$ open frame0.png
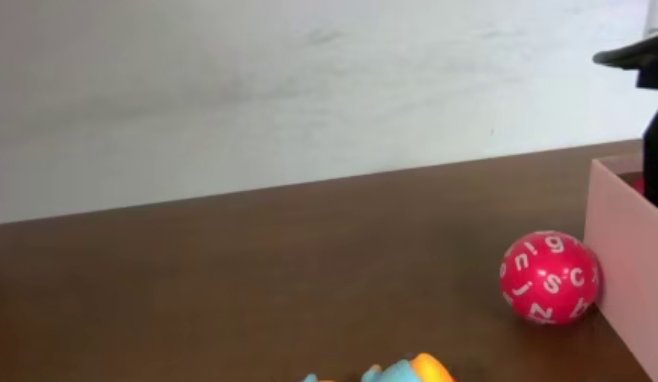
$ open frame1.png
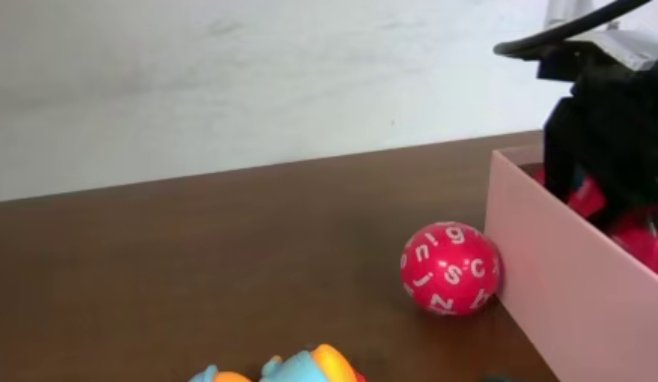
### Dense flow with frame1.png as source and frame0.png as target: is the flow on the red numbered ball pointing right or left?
right

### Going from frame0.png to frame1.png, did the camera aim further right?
yes

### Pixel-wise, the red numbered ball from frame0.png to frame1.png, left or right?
left

